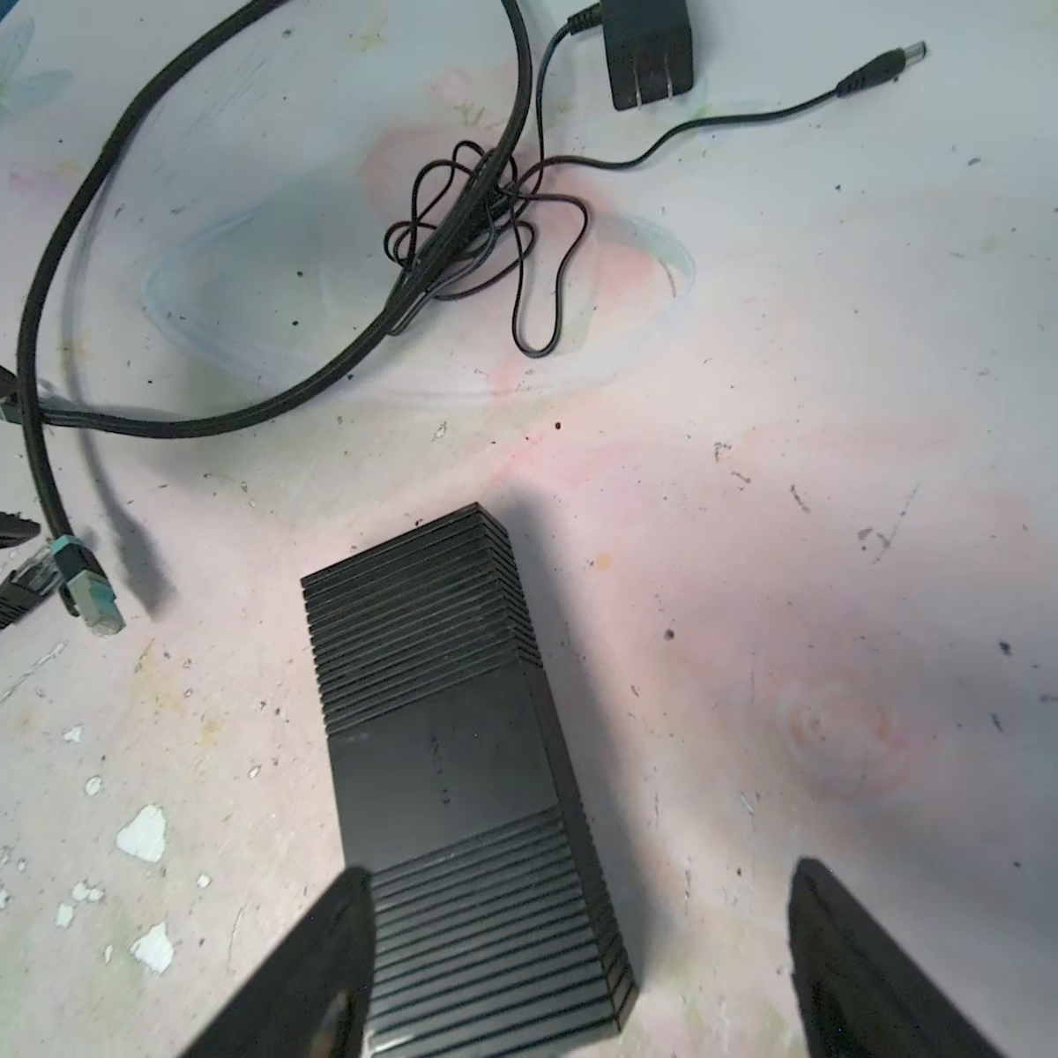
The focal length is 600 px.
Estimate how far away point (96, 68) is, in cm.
37.3
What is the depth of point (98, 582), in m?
0.228
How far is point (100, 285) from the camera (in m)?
0.311
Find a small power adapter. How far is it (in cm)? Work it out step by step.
Pixel: (646, 55)
Opposite edges: (606, 56), (693, 44)
Size in the image = sqrt((693 - 606)^2 + (56 - 44)^2) = 88 px
Real size ≈ 3.5 cm
Distance = focal length * real size / size in the image = 600 * 3.5 / 88 = 23.9 cm
